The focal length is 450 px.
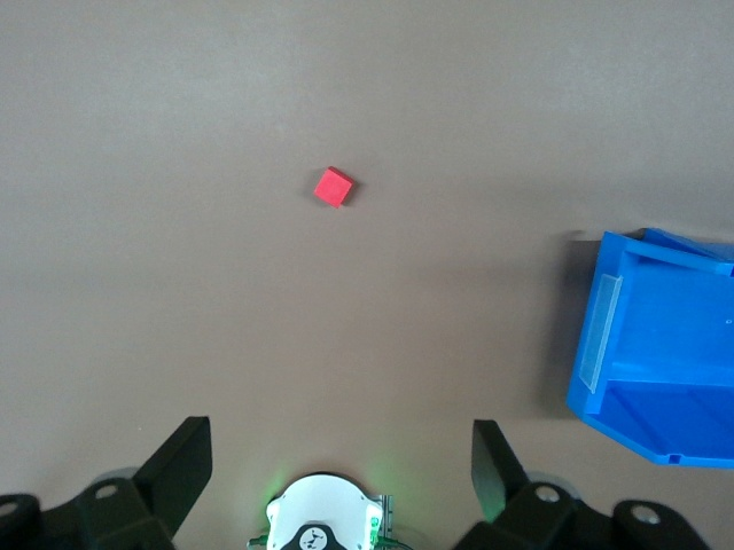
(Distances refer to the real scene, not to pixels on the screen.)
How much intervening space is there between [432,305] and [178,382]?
15.00 inches

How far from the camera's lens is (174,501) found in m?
0.124

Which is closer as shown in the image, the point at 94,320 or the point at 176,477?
the point at 176,477

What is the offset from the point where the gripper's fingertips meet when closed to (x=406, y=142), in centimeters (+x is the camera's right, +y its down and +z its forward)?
(5.3, -22.3, 35.7)

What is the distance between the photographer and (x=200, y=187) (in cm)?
55.0

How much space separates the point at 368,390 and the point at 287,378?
0.380 feet

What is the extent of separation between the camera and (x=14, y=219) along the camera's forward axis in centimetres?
57.5

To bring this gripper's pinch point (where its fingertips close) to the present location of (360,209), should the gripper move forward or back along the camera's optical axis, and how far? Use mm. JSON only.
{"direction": "forward", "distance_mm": 384}

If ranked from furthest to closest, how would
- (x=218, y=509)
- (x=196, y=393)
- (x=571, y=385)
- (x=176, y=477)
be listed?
(x=218, y=509)
(x=196, y=393)
(x=571, y=385)
(x=176, y=477)

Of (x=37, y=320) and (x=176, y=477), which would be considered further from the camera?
(x=37, y=320)

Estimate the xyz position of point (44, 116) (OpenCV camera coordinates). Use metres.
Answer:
(-0.396, -0.199, 0.534)

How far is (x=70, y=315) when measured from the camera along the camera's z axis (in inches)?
24.20

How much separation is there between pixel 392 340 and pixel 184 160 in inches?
13.74

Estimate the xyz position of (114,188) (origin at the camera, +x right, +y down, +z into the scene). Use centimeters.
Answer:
(-32.3, -11.5, 55.6)

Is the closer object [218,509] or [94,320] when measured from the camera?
[94,320]

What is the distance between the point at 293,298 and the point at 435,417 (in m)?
0.264

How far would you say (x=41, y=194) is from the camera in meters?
0.563

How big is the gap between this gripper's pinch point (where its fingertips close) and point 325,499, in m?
0.563

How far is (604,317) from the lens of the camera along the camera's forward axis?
20.39 inches

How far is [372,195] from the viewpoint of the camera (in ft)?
1.779

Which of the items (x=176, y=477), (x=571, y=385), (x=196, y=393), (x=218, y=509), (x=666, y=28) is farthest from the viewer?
(x=218, y=509)

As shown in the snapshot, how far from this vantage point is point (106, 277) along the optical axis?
0.594 meters

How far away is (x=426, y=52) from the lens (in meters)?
0.492

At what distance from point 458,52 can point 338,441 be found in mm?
539

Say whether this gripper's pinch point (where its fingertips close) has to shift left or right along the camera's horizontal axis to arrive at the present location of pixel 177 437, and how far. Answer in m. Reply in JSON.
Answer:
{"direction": "left", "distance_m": 0.048}

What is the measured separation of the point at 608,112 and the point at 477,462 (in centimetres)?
49.6

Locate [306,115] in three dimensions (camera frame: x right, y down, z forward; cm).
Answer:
(-7.4, -19.2, 51.7)
